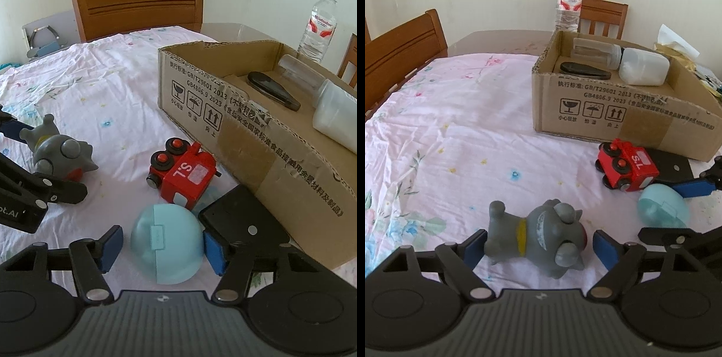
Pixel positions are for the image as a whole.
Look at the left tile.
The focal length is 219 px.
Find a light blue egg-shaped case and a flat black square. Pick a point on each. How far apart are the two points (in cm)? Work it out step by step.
Light blue egg-shaped case: at (167, 243), depth ≈ 12.4 cm
Flat black square: at (243, 229), depth ≈ 15.9 cm
Offset in the image plane ≈ 6.0 cm
Depth offset = 15.9 − 12.4 = 3.5 cm
Straight-line distance = √(offset in the image plane² + depth offset²) = √(6.0² + 3.5²) = 6.9 cm
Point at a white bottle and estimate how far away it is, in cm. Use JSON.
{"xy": [346, 123], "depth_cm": 18.8}
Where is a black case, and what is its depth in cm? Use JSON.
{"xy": [273, 89], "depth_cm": 25.2}
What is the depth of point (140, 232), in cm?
13.1
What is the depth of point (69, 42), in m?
1.294
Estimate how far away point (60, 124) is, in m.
0.234
